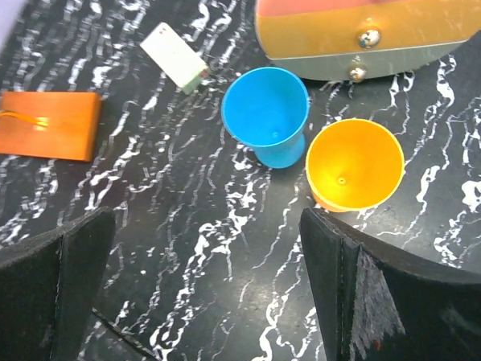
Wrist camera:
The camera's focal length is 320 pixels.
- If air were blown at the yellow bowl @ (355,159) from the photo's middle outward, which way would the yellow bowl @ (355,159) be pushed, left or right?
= right
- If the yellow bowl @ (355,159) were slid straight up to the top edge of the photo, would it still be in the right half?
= yes
